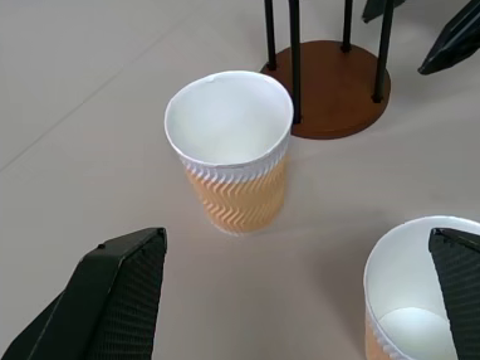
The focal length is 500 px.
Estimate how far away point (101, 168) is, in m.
0.395
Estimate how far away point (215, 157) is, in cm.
32.4
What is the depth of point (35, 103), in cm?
44.9
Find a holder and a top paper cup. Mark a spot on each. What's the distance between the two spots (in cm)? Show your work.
Holder: at (346, 100), depth ~ 39.2 cm
Top paper cup: at (228, 121), depth ~ 31.6 cm
Difference across the image ~ 9.5 cm
Depth difference = 39.2 - 31.6 = 7.6 cm
Distance = sqrt(difference across the image**2 + depth difference**2) = sqrt(9.5**2 + 7.6**2) = 12.2 cm
